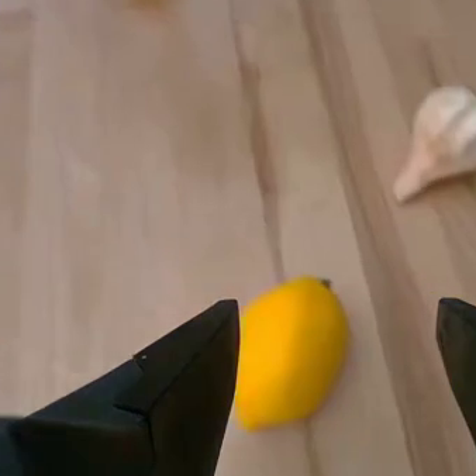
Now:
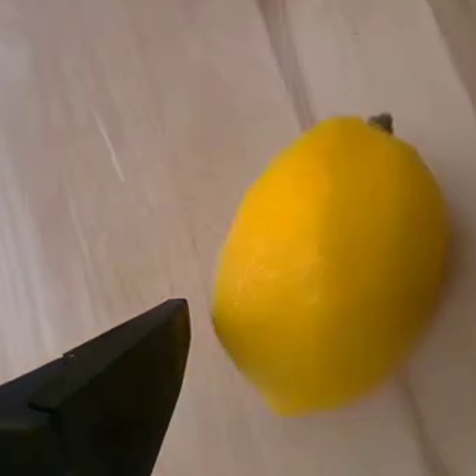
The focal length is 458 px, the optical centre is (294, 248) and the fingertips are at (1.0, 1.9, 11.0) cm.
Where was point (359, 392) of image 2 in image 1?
[289, 423]
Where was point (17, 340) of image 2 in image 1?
[30, 367]
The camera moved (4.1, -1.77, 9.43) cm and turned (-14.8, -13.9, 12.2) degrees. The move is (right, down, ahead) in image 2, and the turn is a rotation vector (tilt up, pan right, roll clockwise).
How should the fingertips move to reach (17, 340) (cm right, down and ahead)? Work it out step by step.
Match in image 1: (30, 367)
Lens distortion: small
Without the rotation = (30, 367) rotated by (14.8, 13.9, -12.2) degrees = (184, 276)
Disparity in x = 184 - 17 = 167 px
Pixels from centre = 184 - 294 = -110 px
Depth = (focal length · move right - pixels from centre · move ahead) / disparity = (458 · 4.1 - (-110) · 9.43) / 167 = (1877.8 - (-1037.3)) / 167 = 2915.1 / 167 = 17.5 cm
Right of the camera = (x - centre x) · depth / focal length = (17 - 294) · 17.5 / 458 = -10.6 cm
Down from the camera = (y - centre y) · depth / focal length = (340 - 248) · 17.5 / 458 = 3.5 cm
Offset = (right, down, depth) - fingertips = (-10.6, 3.5, 17.5) - (1.0, 1.9, 11.0) = (-11.6, 1.6, 6.5) cm
Would closing now pinch that exact spot? no
